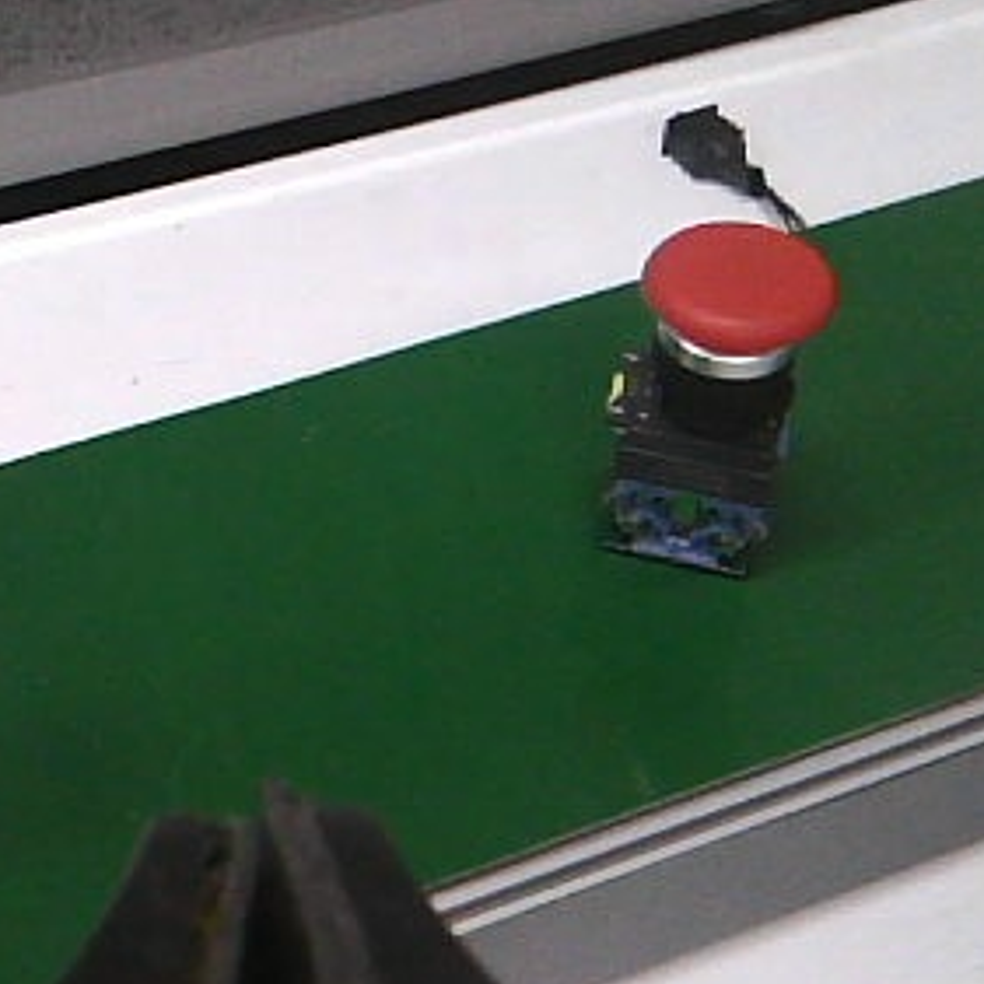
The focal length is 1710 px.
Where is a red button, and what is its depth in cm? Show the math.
Location: (747, 292)
Edge pixels: (646, 290), (835, 290)
Size in the image = 835 − 646 = 189 px
Real size ≈ 3.7 cm
Distance = focal length × real size ÷ size in the image = 1710 × 3.7 ÷ 189 = 33.5 cm
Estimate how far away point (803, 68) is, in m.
0.643
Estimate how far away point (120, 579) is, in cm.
39.7
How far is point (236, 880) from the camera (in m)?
0.108
